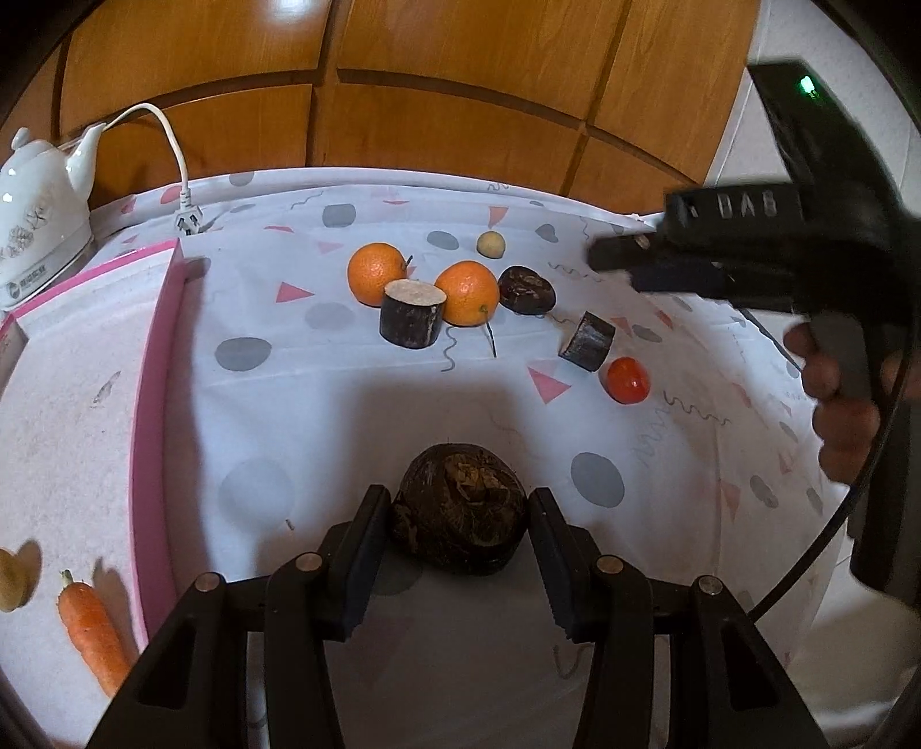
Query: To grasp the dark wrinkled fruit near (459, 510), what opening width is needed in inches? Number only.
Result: 1.7
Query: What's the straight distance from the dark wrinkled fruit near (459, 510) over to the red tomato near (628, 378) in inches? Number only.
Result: 5.6
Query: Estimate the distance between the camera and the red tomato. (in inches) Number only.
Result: 7.6
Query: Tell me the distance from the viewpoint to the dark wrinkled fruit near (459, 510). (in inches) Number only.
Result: 4.1
